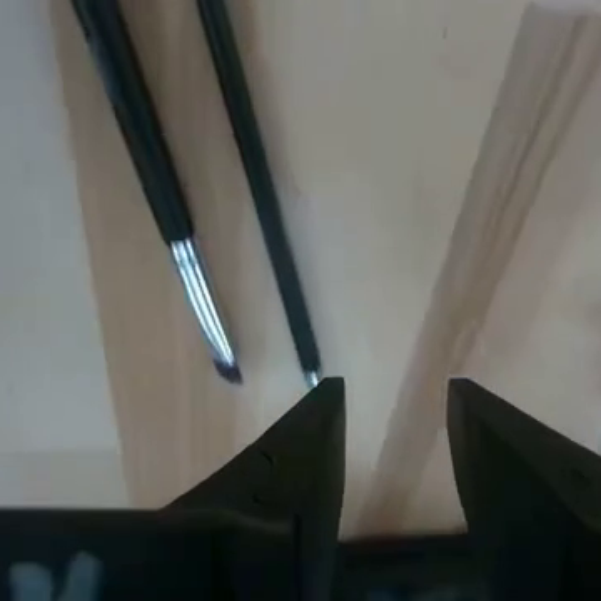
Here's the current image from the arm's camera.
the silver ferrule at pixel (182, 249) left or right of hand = left
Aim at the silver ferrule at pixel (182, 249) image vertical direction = up
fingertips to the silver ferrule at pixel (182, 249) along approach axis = 2.6 cm
